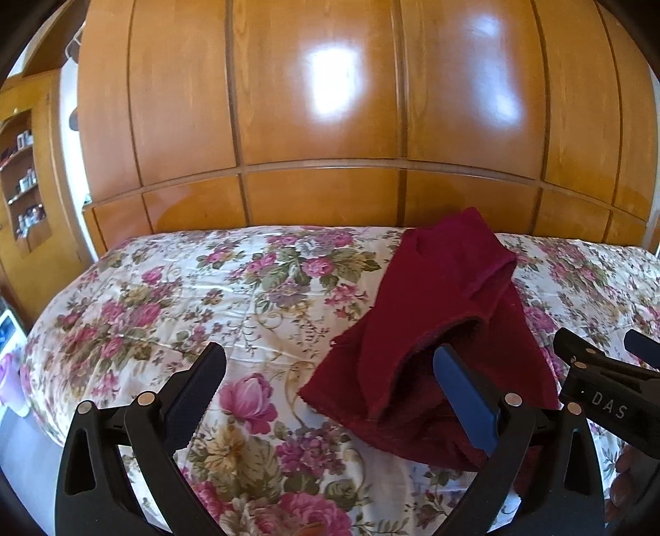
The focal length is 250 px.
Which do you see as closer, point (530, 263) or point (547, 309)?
point (547, 309)

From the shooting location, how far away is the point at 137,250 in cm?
48.7

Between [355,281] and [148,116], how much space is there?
28.82 inches

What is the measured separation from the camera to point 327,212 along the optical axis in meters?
0.61

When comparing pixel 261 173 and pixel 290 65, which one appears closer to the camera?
pixel 290 65

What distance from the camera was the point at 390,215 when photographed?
23.23 inches

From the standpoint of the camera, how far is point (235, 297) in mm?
364

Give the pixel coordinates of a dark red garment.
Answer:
(445, 304)

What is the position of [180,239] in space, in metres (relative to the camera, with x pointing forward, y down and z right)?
(0.560, -0.093, -0.377)

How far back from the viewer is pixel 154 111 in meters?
0.48

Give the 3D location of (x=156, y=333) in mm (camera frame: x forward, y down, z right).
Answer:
(294, 81, -245)

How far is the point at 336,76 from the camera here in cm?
42.7

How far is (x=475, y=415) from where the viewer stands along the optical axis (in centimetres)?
6.7

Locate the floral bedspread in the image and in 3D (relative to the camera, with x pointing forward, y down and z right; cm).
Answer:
(173,296), at (36.6, 3.4, -25.8)

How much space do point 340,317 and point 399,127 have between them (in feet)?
1.41

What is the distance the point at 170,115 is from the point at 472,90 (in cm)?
75.4

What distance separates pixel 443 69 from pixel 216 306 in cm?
64.4

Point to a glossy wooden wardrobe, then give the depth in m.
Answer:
(321, 124), 0.493 m

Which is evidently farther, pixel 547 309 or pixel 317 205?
pixel 317 205

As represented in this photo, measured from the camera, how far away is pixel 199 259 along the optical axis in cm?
45.3
